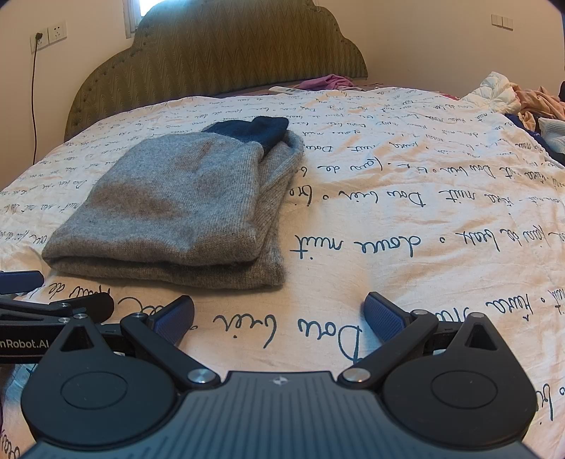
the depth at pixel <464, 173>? 24.9 centimeters
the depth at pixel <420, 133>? 37.8 centimeters
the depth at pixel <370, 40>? 168.2 centimeters
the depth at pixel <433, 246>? 16.2 centimeters
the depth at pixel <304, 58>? 140.3 centimeters
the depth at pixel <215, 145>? 24.8 centimeters
